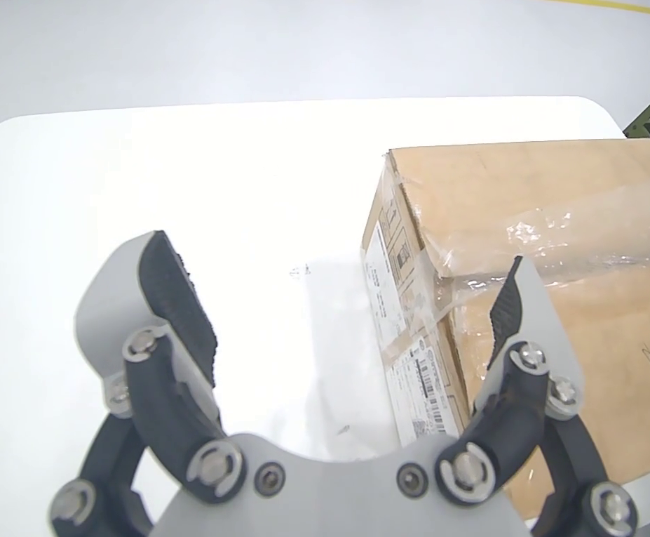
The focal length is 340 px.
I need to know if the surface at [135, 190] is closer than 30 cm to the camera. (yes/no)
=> no
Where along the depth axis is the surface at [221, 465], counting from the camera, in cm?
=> 6.3 cm
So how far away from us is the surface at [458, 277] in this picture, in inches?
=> 6.7 in
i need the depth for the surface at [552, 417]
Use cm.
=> 8.0 cm
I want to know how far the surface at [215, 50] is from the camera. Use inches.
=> 56.6 in
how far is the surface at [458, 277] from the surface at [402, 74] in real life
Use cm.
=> 162.5 cm
